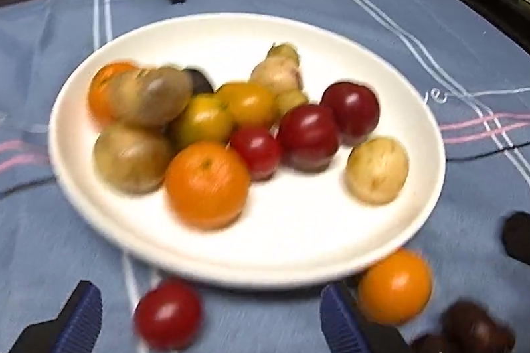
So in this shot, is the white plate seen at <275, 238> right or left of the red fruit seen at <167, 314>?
right

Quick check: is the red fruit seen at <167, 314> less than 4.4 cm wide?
yep

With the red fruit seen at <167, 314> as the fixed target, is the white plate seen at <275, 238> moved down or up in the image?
down

